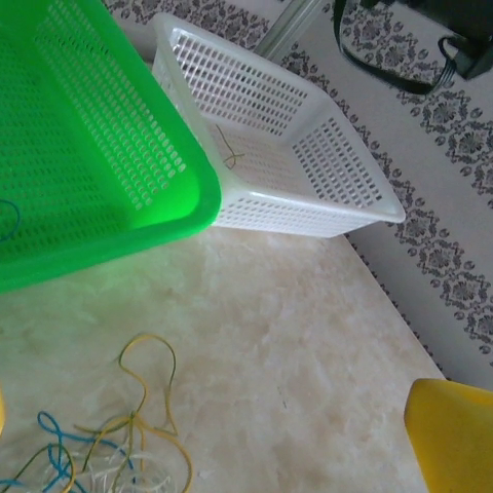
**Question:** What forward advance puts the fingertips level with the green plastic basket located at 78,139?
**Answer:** 0.348 meters

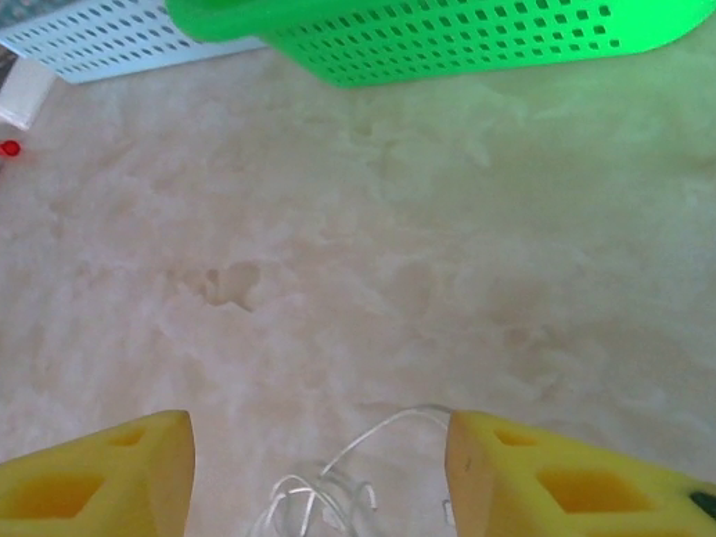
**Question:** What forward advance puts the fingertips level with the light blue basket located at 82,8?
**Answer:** 0.338 meters

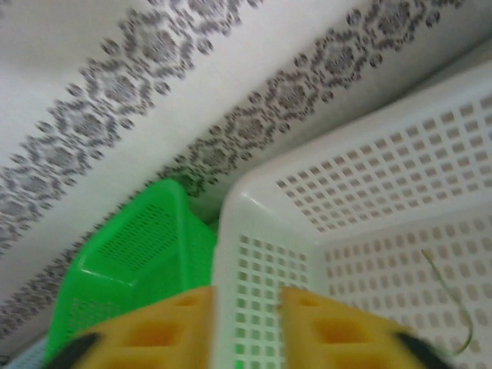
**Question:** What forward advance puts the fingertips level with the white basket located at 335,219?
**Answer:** 0.167 meters

